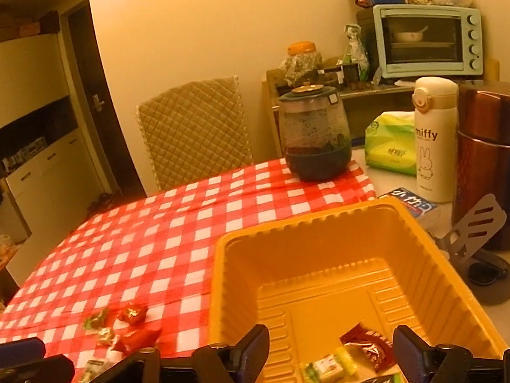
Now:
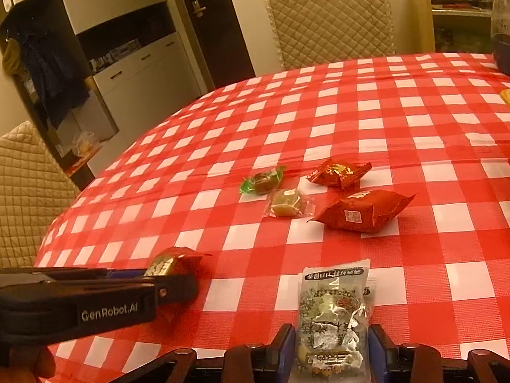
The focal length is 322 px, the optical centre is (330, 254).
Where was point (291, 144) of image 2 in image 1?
[119, 285]
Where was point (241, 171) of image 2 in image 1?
[88, 310]
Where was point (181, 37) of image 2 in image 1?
[83, 134]
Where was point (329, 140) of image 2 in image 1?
[140, 281]
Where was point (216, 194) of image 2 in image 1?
[75, 328]
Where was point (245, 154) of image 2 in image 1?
[93, 294]
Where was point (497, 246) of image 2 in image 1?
hidden
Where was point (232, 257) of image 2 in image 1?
[80, 372]
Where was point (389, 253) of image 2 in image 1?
hidden
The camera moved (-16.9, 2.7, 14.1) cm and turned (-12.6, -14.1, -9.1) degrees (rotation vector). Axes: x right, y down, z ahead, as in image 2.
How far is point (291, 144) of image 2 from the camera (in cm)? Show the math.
Match in image 1: (119, 285)
Lens distortion: too large to triangulate
Depth ≈ 33.6 cm
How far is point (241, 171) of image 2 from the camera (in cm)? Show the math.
Match in image 1: (88, 310)
Lens distortion: too large to triangulate
Depth ≈ 31.7 cm
